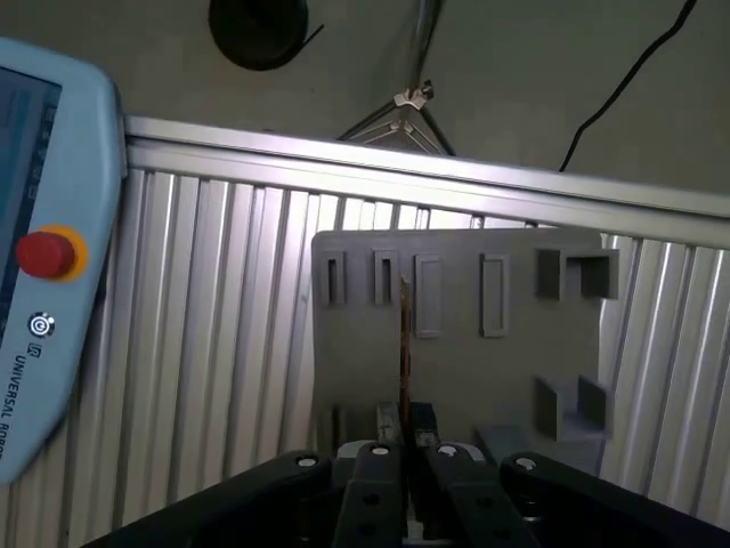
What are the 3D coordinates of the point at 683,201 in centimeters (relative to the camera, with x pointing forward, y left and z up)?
(32.4, -23.1, 5.6)

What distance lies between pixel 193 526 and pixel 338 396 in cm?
24.7

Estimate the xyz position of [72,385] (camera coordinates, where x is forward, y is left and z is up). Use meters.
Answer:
(0.306, 0.201, -0.073)

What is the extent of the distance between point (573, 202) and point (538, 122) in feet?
2.88

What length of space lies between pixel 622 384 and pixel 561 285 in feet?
0.36

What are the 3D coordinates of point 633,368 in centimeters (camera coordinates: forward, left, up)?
(33.4, -20.0, -6.7)

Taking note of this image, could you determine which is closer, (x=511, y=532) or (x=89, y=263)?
(x=511, y=532)

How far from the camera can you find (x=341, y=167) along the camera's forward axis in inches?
12.76

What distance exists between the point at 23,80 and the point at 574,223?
382 millimetres

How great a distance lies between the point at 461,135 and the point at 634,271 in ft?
2.77

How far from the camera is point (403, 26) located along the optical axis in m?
1.08

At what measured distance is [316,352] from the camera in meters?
0.32

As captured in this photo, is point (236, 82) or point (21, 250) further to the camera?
point (236, 82)

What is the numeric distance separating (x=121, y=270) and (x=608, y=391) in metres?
0.35

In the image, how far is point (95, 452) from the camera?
337 millimetres

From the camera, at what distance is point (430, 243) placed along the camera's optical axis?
31.8 centimetres

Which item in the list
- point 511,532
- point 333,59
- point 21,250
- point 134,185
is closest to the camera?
point 511,532

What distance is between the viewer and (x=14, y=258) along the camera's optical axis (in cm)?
29.5

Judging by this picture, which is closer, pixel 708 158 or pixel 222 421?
pixel 222 421

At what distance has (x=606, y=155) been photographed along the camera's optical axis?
3.613 ft

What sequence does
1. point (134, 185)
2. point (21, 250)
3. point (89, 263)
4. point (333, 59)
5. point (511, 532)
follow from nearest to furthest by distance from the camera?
point (511, 532)
point (21, 250)
point (89, 263)
point (134, 185)
point (333, 59)

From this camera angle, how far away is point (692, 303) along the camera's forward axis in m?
0.33

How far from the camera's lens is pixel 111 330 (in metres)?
0.33
